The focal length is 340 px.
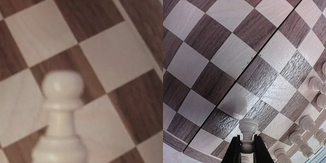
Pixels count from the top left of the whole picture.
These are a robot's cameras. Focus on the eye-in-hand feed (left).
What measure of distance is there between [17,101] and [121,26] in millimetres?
69

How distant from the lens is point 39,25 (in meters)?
0.181

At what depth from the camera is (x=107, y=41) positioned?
18.4 cm

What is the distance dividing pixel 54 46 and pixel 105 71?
3.0 centimetres

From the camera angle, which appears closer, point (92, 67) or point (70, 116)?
point (70, 116)

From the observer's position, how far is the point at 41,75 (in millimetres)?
175

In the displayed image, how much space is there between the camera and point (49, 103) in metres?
0.087

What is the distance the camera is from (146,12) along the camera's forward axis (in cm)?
19.0

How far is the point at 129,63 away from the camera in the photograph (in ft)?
0.599

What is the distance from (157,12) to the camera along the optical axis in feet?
0.628

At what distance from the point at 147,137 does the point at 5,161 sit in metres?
0.072

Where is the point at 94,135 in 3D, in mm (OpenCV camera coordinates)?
(7, 27, 172)

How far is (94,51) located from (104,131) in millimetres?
43

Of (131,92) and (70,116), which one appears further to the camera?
(131,92)

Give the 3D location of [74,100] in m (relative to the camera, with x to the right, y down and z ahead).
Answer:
(-0.002, 0.005, 0.089)

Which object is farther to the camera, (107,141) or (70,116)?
(107,141)

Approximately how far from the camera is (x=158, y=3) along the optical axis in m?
0.193

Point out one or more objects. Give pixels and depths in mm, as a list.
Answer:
- pawn (59, 155): 86 mm
